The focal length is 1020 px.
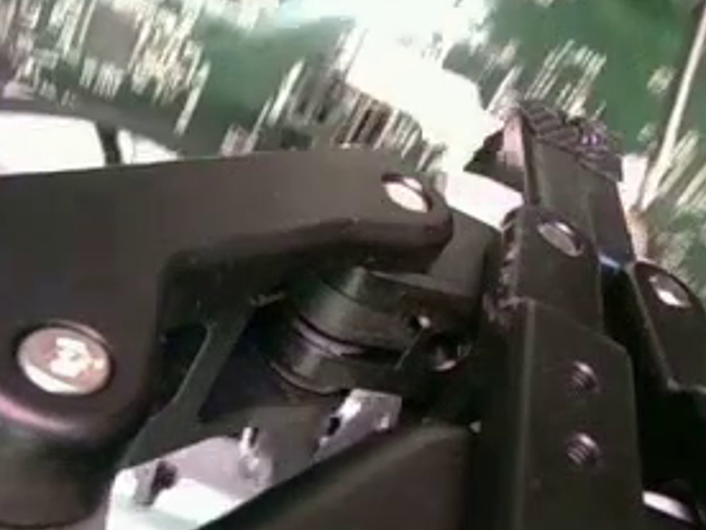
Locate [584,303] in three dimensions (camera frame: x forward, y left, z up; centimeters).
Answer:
(11.4, -2.6, -0.4)

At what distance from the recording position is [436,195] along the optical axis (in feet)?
0.397

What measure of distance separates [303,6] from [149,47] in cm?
3.6

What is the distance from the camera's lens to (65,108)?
232 millimetres

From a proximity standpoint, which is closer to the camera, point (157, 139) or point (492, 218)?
point (492, 218)

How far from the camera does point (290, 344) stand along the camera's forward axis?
10.9 cm

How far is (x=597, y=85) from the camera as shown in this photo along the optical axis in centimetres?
22.1

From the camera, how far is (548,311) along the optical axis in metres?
0.100

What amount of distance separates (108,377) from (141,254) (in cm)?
1.6

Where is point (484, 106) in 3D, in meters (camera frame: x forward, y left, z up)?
(0.228, -0.030, 0.036)

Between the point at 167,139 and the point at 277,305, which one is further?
the point at 167,139

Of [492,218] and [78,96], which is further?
[78,96]

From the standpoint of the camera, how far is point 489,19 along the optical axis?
0.705 ft

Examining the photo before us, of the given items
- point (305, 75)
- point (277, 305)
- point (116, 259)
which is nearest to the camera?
point (116, 259)

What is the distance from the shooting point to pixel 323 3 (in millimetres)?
218

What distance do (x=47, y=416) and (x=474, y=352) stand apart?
0.046 m

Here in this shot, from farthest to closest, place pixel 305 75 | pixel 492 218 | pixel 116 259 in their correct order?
pixel 305 75
pixel 492 218
pixel 116 259

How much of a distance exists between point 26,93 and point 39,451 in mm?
184

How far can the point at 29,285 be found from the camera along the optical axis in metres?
0.077

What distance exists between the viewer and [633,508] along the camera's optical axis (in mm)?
78

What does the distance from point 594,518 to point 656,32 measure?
16.1 centimetres

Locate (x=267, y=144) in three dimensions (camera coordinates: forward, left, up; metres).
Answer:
(0.240, 0.019, 0.028)

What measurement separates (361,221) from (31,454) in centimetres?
4.9
